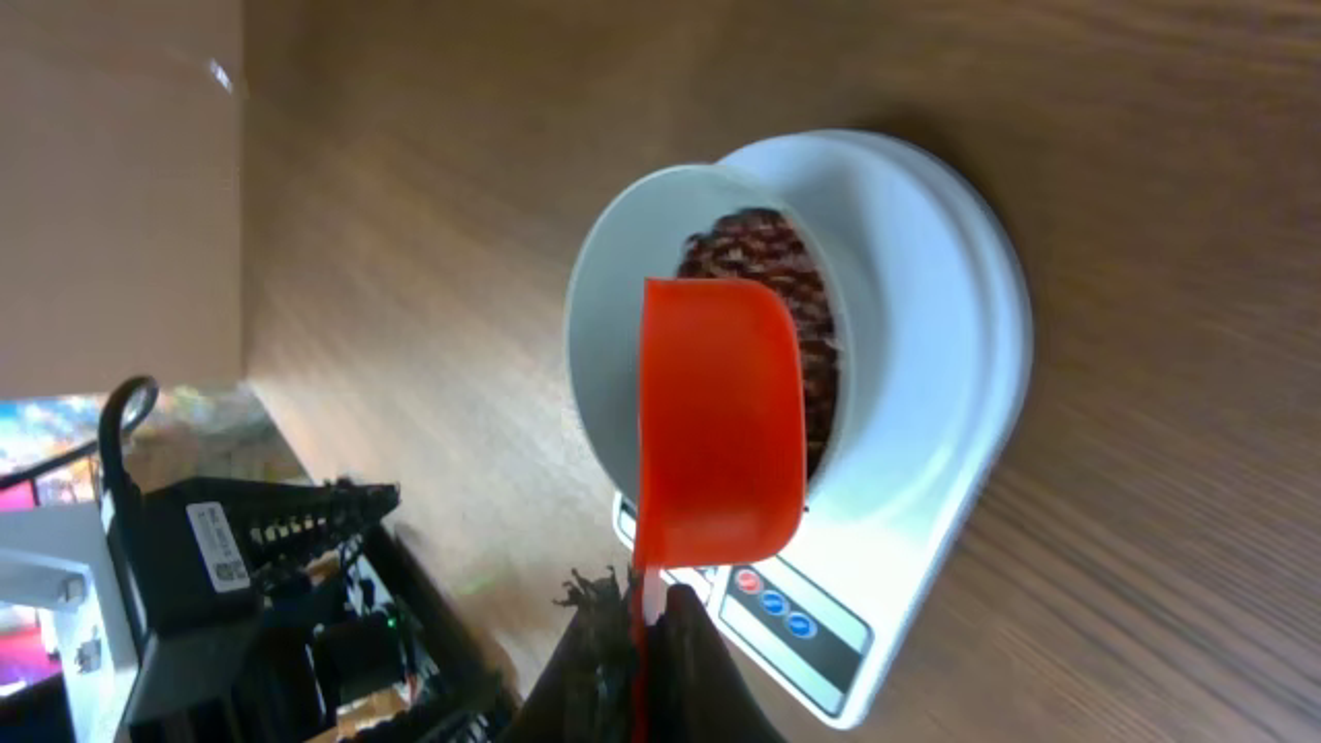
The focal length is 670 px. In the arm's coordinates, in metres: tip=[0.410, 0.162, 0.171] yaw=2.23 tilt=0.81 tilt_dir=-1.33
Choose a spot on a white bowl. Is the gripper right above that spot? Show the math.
White bowl: pixel (671, 205)
Going straight down, the gripper lands at: (1025, 426)
Gap right in the picture ≈ -0.098 m
Gap up in the picture ≈ 0.073 m
Picture right, in the arm's axes = (cos(yaw), sin(yaw)) = (cos(2.23), sin(2.23)) = (-0.612, 0.790)
Picture up, in the arm's axes = (-sin(yaw), cos(yaw)) = (-0.790, -0.612)
Move = gap right * picture right + gap up * picture up = -0.098 * (-0.612, 0.790) + 0.073 * (-0.790, -0.612) = (0.002, -0.122) m
Goal = tip + move = (0.410, 0.162) + (0.002, -0.122) = (0.412, 0.040) m
Length of the move = sqrt(0.002^2 + (-0.122)^2) = 0.122 m
Lined up (within 0.02 m)? 0.122 >= 0.02, so no
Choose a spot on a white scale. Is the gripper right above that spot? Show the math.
White scale: pixel (814, 609)
Going straight down, the gripper lands at: (1025, 426)
Gap right in the picture ≈ -0.067 m
Gap up in the picture ≈ -0.083 m
Picture right, in the arm's axes = (cos(yaw), sin(yaw)) = (cos(2.23), sin(2.23)) = (-0.612, 0.790)
Picture up, in the arm's axes = (-sin(yaw), cos(yaw)) = (-0.790, -0.612)
Move = gap right * picture right + gap up * picture up = -0.067 * (-0.612, 0.790) + (-0.083) * (-0.790, -0.612) = (0.107, -0.002) m
Goal = tip + move = (0.410, 0.162) + (0.107, -0.002) = (0.517, 0.160) m
Length of the move = sqrt(0.107^2 + (-0.002)^2) = 0.107 m
Lined up (within 0.02 m)? 0.107 >= 0.02, so no
